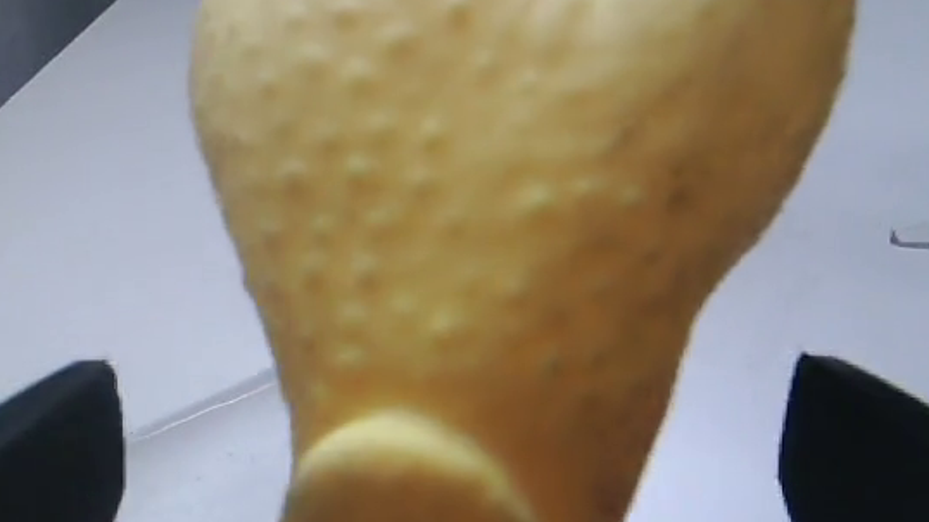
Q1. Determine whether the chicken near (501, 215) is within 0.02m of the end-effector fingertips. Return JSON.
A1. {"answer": false}

